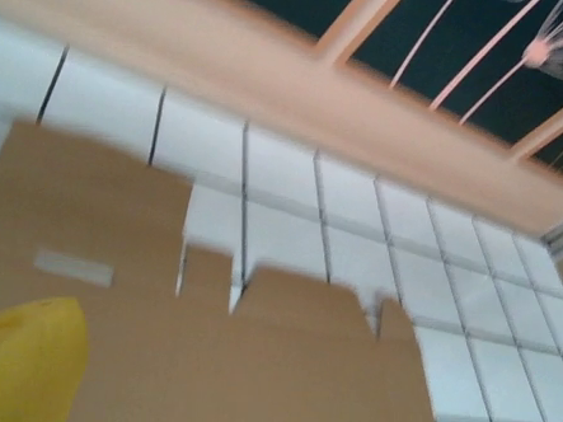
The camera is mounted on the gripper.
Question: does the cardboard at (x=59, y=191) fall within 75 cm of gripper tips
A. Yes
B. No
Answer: A

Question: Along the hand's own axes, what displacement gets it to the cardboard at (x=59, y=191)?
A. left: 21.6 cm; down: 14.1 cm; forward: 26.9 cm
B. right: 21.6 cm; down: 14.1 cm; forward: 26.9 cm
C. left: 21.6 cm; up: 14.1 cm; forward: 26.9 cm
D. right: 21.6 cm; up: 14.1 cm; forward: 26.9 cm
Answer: A

